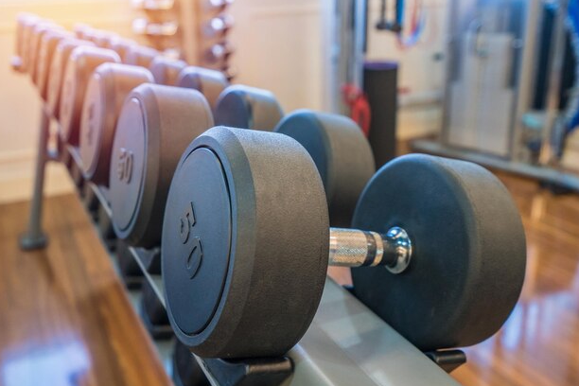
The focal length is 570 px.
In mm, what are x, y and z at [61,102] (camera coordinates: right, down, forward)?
(-540, -214, 1342)

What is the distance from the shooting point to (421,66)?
3.93m

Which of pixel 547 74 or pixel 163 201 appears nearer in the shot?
pixel 163 201

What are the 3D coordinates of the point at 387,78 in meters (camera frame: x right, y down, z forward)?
(0.50, -0.58, 2.88)

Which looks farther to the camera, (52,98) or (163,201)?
(52,98)

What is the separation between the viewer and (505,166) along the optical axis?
309cm

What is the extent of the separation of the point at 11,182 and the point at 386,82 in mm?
1971

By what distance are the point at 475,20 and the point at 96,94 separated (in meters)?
2.77

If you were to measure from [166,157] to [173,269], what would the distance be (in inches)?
7.4

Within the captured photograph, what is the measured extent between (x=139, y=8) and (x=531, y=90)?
7.01ft

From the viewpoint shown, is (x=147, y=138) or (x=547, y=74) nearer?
(x=147, y=138)

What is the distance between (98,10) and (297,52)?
46.2 inches

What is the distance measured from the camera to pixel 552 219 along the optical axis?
241 centimetres

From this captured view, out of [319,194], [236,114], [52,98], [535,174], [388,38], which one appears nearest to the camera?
[319,194]

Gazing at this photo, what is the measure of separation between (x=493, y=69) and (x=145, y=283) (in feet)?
9.17

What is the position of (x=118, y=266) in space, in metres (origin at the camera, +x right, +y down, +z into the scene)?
(-0.32, 0.14, 1.07)

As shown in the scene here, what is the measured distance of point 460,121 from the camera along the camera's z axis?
3440 mm

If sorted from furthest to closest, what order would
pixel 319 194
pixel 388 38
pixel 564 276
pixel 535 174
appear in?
pixel 388 38 > pixel 535 174 > pixel 564 276 > pixel 319 194

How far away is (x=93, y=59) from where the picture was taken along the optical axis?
1.18 metres

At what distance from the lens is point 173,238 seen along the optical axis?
2.01 feet

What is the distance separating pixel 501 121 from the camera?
10.5ft

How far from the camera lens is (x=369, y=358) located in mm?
582

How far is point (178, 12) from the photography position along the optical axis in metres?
2.99
